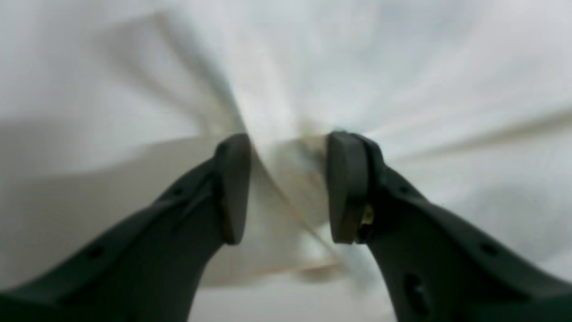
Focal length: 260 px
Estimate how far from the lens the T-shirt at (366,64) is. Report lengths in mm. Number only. 120
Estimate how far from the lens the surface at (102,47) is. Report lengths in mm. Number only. 146
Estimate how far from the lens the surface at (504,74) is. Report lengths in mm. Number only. 107
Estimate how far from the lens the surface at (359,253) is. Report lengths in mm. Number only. 141
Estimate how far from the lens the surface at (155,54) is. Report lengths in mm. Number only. 139
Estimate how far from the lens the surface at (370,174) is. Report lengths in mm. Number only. 85
